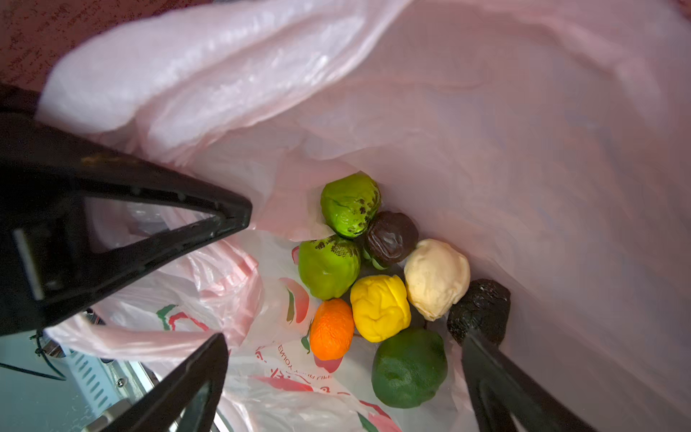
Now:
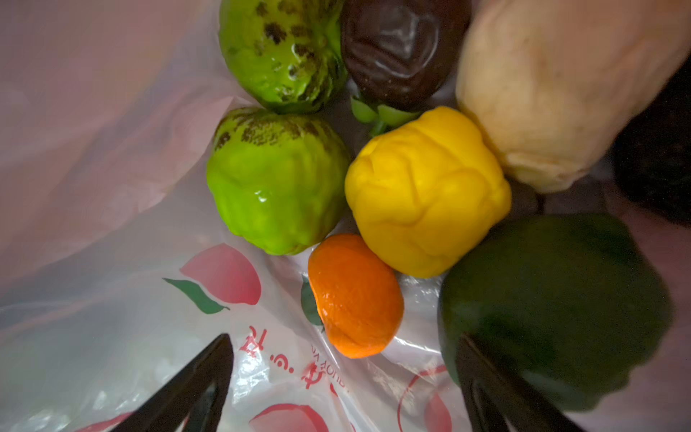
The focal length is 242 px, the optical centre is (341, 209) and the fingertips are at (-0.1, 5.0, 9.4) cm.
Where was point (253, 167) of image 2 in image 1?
[333, 264]
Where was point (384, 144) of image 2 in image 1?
[374, 284]
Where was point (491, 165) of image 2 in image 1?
[406, 307]
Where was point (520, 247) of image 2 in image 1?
[408, 341]
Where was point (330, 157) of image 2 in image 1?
[358, 266]
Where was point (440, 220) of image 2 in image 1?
[385, 322]
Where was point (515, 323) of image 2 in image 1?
[397, 366]
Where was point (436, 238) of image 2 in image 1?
[381, 328]
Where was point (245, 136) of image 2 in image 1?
[333, 249]
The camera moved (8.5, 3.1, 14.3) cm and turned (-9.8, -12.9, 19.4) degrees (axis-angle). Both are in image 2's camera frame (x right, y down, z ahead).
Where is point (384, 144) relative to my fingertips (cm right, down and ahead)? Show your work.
In image 1: (374, 284)
Lens distortion: small, but non-square pixels can throw off triangulation
Depth by eye: about 9.7 cm
Right of the camera: about 1.7 cm
Down from the camera: about -2.4 cm
From the fingertips = (right, down, depth) - fingertips = (1.7, -2.4, 9.7) - (-0.1, 5.0, 9.4) = (1.8, -7.4, 0.3) cm
Between the fingers? no
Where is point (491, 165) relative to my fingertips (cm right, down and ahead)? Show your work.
In image 1: (406, 307)
Lens distortion: small, but non-square pixels can throw off triangulation
Depth by eye: about 8.9 cm
Right of the camera = (x - centre x) * depth / focal length = (491 - 341) * 8.9 / 242 = 5.5 cm
Down from the camera = (y - centre y) * depth / focal length = (165 - 209) * 8.9 / 242 = -1.6 cm
From the fingertips = (right, down, depth) - fingertips = (5.5, -1.6, 8.9) - (-0.1, 5.0, 9.4) = (5.6, -6.6, -0.5) cm
Between the fingers? no
